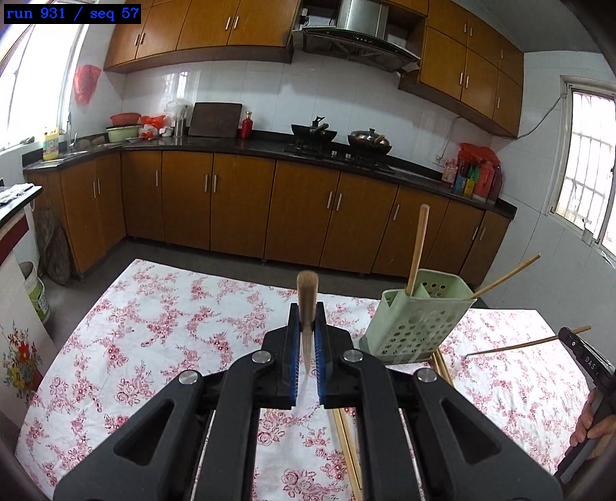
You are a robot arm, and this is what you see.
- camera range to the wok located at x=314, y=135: 4.3 feet
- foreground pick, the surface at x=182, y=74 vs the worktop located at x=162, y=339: The worktop located at x=162, y=339
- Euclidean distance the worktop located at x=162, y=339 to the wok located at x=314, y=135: 4.4 feet
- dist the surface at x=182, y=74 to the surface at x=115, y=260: 5.1 feet
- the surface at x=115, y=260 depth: 4.0 feet
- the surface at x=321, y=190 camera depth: 4.3 feet
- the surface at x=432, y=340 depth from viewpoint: 1.0 feet
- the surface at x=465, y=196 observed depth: 4.7 feet
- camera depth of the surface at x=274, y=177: 4.2 feet
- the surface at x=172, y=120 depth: 4.8 feet
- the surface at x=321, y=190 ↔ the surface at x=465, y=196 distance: 3.6 feet
